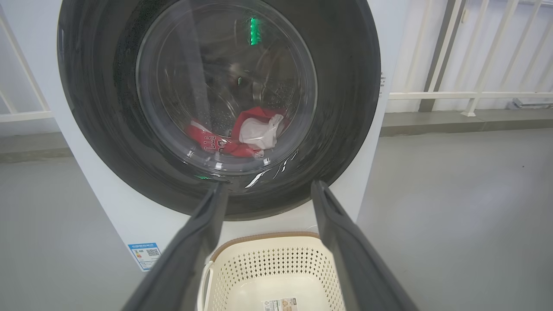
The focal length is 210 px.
In this photo, of pixel 405,137 and pixel 69,71, the one closer to the camera is pixel 69,71.
Looking at pixel 244,282 and pixel 211,71, what sits nearer the lens is pixel 211,71.
The distance of pixel 405,137 from pixel 442,35 is about 66.9 cm.
In camera coordinates, pixel 244,203 has a depth of 44.4 cm.
From the look of it, pixel 210,296 is 42.3 cm from the camera.
Pixel 442,35 sits 125.6 cm from the camera.
Between pixel 244,282 and pixel 69,71, the distance is 57.0 cm.
